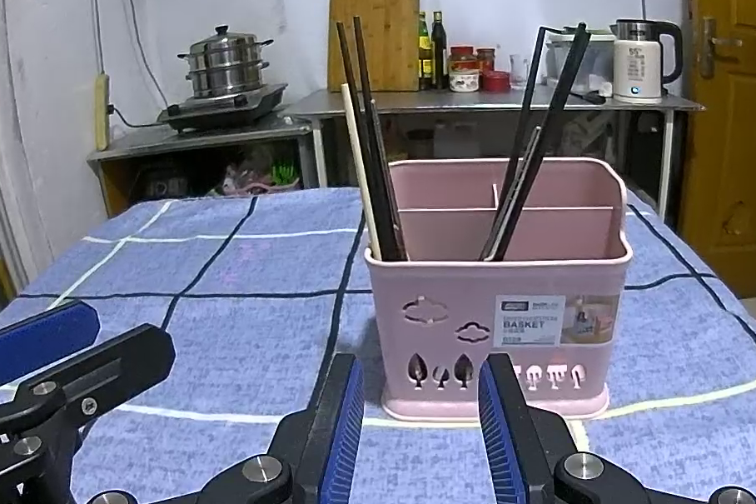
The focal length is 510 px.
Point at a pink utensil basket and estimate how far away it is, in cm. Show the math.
Location: (547, 306)
Opposite edges: (372, 291), (623, 286)
Span in the image = sqrt((623 - 372)^2 + (291 - 286)^2) = 251 px
Real span: about 12.1 cm
Distance = focal length * real span / span in the image = 510 * 12.1 / 251 = 24.6 cm
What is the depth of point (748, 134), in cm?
123.4
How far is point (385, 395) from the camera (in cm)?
28.5
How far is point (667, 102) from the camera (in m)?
1.153
